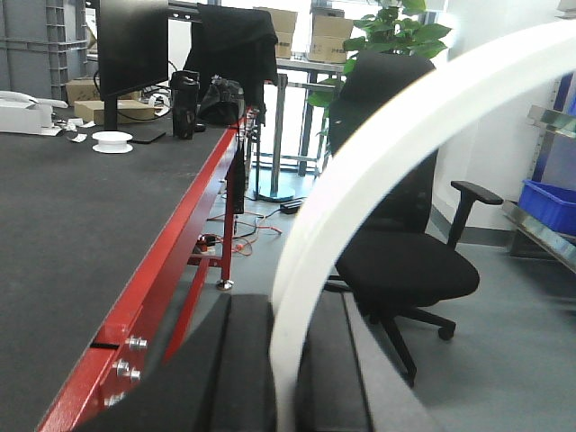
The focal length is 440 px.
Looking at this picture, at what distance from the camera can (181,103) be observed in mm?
1426

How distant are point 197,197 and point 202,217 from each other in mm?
54

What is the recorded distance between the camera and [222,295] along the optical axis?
106 millimetres

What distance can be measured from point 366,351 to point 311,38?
2.912m

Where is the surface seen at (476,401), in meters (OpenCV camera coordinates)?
(0.658, 0.684, 1.526)

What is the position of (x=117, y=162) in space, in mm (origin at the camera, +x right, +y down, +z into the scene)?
(-405, -82, 1173)

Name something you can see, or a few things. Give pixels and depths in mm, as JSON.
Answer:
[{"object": "white curved strip", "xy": [360, 180], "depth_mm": 81}, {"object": "monitor", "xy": [131, 46], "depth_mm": 1305}]

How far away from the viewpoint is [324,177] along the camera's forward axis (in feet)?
0.322

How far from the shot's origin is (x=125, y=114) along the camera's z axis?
5.155 feet

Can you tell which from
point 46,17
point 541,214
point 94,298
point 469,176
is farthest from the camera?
point 469,176

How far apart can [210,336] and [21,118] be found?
1.465 metres

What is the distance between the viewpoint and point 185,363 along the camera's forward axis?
0.274ft

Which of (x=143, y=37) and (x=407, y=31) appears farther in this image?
(x=407, y=31)

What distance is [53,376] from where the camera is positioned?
1.549ft

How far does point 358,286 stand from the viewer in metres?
1.444

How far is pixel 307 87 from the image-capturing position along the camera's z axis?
2.919 meters

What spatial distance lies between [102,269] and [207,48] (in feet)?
4.917
